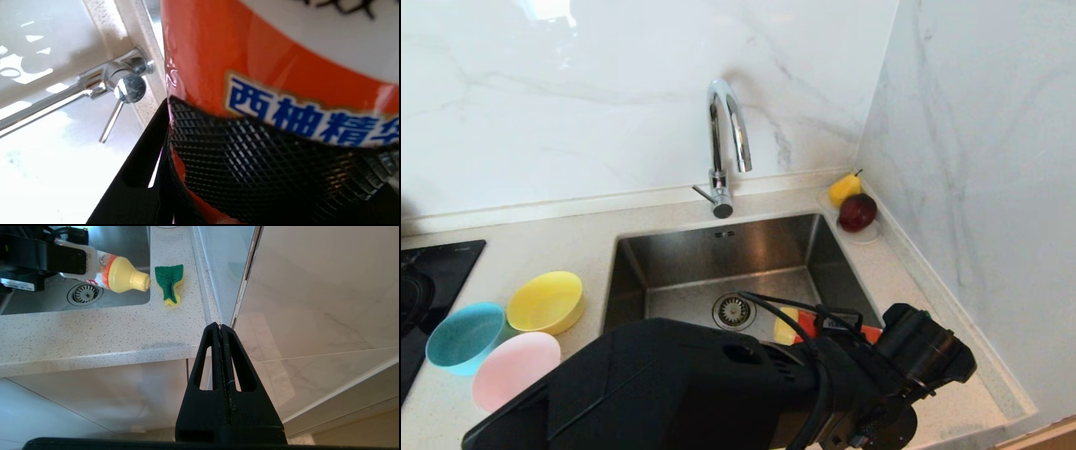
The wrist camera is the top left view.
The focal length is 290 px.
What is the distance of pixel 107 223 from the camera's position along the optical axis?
0.075 metres

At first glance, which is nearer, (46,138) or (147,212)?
(147,212)

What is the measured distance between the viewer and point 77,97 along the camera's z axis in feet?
1.488

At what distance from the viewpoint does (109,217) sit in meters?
0.077

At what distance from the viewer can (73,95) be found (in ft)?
1.473

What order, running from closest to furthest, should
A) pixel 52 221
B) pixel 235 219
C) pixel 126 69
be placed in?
1. pixel 235 219
2. pixel 126 69
3. pixel 52 221

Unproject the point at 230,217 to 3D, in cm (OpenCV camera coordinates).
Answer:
(0.9, 2.8, 7.7)

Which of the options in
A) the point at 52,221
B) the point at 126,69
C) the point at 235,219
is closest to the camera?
the point at 235,219

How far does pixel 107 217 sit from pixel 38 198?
565mm

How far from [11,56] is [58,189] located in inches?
10.21

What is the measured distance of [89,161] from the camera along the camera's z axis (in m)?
0.580

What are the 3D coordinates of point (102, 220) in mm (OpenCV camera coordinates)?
(-25, 28, 76)

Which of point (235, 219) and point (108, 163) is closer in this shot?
point (235, 219)

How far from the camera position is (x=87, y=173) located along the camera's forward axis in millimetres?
587

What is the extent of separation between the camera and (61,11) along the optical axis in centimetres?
46.1

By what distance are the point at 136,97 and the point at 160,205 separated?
357mm

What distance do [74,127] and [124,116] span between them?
0.093m

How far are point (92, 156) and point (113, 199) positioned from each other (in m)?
0.535

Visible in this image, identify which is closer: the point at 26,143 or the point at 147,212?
the point at 147,212

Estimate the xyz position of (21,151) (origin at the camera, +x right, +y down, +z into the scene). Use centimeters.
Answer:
(-30.3, 6.7, 50.7)

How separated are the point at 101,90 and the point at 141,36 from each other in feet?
0.341

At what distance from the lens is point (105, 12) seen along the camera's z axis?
48.6 centimetres

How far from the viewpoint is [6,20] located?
43.1cm
